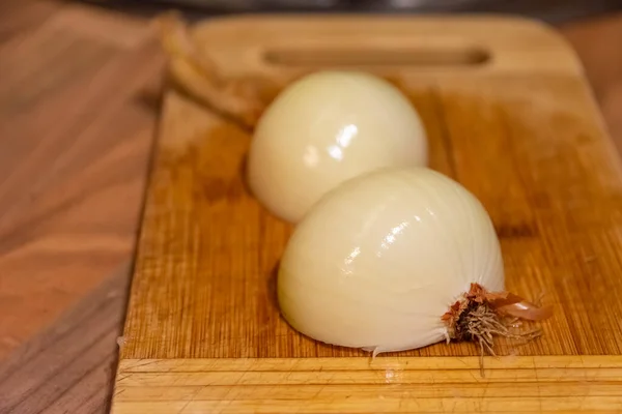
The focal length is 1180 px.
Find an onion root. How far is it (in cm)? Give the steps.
Pixel: (490, 319)
Edge pixels: (445, 322), (550, 314)
Apparent size = √((550 - 445)² + (322 - 314)²) = 105 px
Physical size ≈ 3.7 cm
Distance = focal length · physical size / apparent size = 1180 · 3.7 / 105 = 41.6 cm
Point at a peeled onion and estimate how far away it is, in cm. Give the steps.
Pixel: (388, 261)
Edge pixels: (280, 304), (489, 219)
Apparent size = √((489 - 280)² + (304 - 219)²) = 226 px
Physical size ≈ 7.8 cm
Distance = focal length · physical size / apparent size = 1180 · 7.8 / 226 = 40.7 cm
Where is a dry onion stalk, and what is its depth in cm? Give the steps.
Pixel: (209, 77)
Edge pixels: (154, 25), (260, 115)
Apparent size = √((260 - 154)² + (115 - 25)²) = 139 px
Physical size ≈ 6.1 cm
Distance = focal length · physical size / apparent size = 1180 · 6.1 / 139 = 51.8 cm
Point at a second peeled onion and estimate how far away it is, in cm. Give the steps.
Pixel: (330, 138)
Edge pixels: (249, 175), (408, 102)
Apparent size = √((408 - 249)² + (175 - 102)²) = 175 px
Physical size ≈ 6.8 cm
Distance = focal length · physical size / apparent size = 1180 · 6.8 / 175 = 45.9 cm
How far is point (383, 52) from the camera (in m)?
0.562
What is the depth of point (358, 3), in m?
0.600
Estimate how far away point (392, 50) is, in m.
0.560
